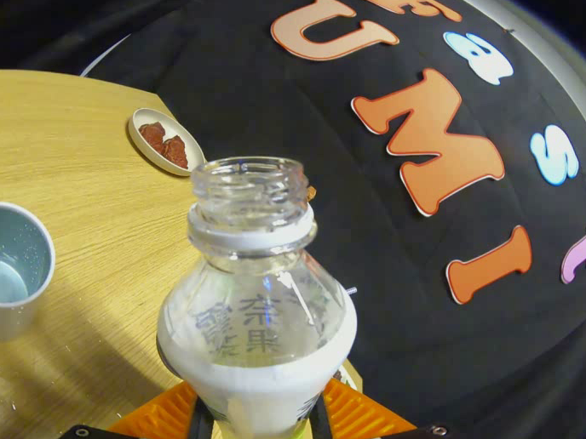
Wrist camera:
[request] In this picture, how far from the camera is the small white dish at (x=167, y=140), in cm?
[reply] 54.1cm
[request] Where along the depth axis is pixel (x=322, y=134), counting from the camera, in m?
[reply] 0.613m
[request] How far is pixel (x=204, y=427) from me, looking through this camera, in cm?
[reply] 7.7cm
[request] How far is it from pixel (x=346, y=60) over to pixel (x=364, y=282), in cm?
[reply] 62.8cm
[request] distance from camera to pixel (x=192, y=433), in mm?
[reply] 66mm
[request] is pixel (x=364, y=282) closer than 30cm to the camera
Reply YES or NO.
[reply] NO
